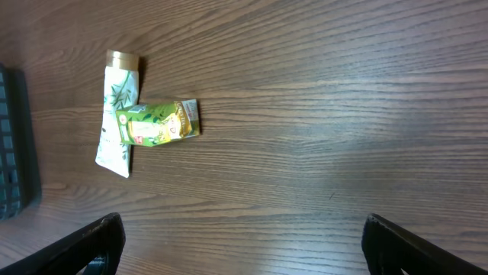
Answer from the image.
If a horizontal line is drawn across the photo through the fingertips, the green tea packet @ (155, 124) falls above it.
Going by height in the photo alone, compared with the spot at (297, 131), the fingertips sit lower.
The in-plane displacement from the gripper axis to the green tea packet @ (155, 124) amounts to 0.126 m to the left and 0.061 m down.
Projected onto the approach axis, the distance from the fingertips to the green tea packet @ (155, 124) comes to 0.256 m.
